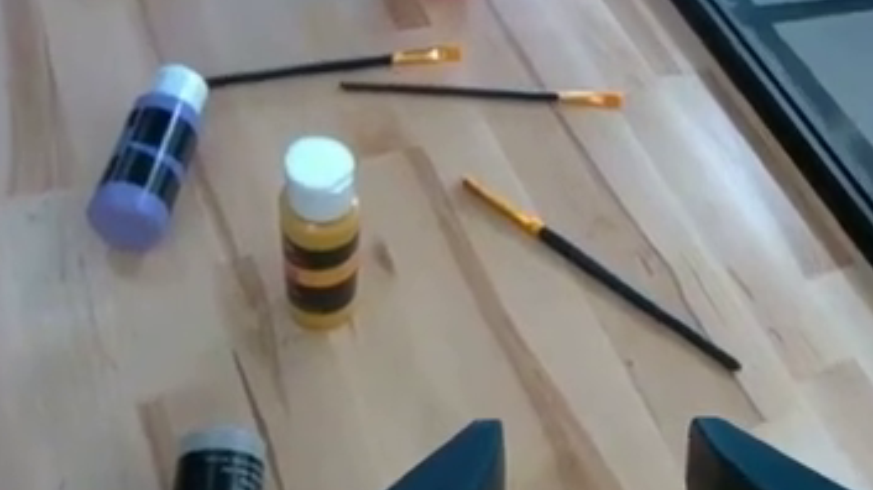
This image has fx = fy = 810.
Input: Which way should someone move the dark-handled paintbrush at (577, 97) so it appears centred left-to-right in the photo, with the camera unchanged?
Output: left
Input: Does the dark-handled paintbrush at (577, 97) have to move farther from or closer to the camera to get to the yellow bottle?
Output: closer
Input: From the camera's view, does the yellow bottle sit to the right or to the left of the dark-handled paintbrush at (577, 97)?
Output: left
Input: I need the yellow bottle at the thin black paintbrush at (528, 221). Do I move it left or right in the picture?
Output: right
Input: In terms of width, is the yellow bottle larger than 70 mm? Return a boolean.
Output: false
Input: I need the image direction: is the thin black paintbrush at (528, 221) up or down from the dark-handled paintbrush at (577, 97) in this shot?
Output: down
